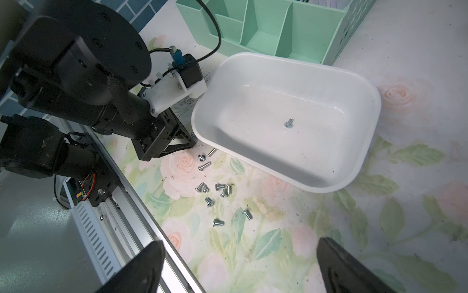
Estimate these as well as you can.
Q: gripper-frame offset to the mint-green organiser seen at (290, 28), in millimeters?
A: Right: 92 mm / up: 137 mm / forward: 282 mm
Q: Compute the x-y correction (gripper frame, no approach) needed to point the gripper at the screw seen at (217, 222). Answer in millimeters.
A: Left: 32 mm / down: 130 mm
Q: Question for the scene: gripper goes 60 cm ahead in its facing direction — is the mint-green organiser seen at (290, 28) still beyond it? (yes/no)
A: No
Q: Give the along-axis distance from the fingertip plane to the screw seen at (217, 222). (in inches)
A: 5.1 in
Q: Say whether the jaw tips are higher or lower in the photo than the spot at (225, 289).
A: Higher
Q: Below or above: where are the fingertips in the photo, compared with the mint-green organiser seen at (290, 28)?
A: Below
